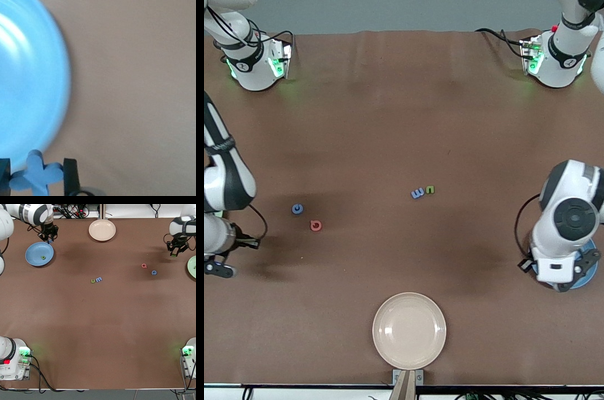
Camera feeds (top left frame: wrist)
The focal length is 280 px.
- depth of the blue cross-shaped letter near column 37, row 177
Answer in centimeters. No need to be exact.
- ~14 cm
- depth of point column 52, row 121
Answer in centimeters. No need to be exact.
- ~25 cm
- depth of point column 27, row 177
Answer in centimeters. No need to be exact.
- ~14 cm
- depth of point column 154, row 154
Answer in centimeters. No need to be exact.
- ~28 cm
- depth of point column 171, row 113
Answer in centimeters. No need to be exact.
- ~27 cm
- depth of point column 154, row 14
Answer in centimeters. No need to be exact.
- ~26 cm
